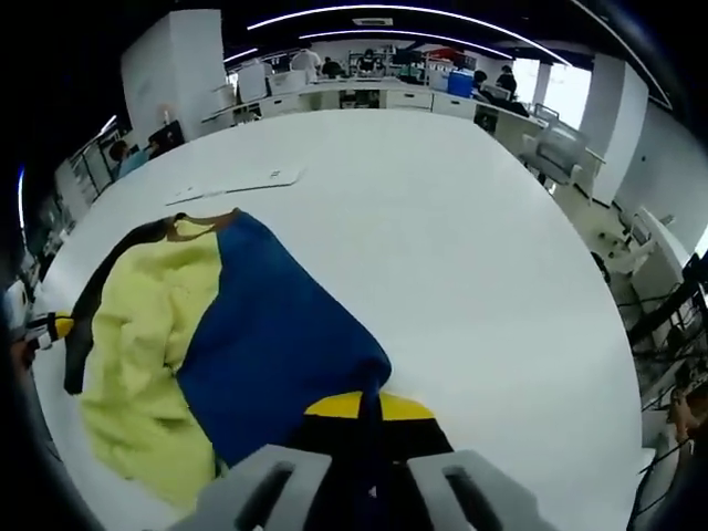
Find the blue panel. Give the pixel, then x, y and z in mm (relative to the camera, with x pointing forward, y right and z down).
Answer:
[277,332], at (149, -60, 33)

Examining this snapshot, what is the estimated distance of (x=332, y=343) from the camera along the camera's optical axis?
0.464 ft

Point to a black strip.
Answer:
(89, 315)

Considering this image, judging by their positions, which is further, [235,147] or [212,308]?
[235,147]

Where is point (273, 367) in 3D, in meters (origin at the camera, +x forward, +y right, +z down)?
(0.135, -0.059, 0.054)

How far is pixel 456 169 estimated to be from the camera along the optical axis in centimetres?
34.0

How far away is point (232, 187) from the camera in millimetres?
316

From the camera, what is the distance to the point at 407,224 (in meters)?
0.243

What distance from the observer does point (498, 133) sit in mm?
2223

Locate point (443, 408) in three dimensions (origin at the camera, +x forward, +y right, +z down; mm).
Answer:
(132, 51, 82)

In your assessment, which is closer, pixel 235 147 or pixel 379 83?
pixel 235 147

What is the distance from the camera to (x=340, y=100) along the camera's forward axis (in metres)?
3.148

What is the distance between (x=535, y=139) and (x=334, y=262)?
8.146 ft

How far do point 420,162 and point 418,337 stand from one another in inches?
12.48

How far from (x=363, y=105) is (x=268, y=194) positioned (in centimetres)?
433.1

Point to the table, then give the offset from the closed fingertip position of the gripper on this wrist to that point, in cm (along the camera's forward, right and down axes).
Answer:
(465, 245), offset (9.7, 9.2, -9.6)

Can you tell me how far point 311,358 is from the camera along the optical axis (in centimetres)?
13.7

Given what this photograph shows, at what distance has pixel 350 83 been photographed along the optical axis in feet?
5.911

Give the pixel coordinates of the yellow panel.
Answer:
(138, 321)

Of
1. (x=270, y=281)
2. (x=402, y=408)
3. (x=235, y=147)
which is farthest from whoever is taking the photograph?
(x=235, y=147)
